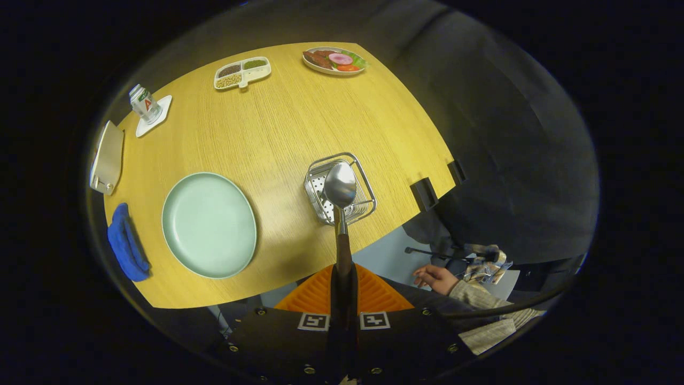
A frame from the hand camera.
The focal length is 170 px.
[request] Depth to the spot at (315, 203), please. Answer in cm.
[reply] approx. 28.8 centimeters
[request] More than 80 centimeters between the camera and the spot at (342, 108)? Yes or no?
[reply] no
[request] Let me know the depth of the spot at (375, 280). Answer in cm.
[reply] approx. 10.7 centimeters
[request] Guess how far the spot at (451, 151) is from the lens. Answer in cm.
[reply] approx. 56.9 centimeters
[request] I'd like the distance from the camera to the spot at (433, 168). Answer in cm.
[reply] approx. 44.4 centimeters
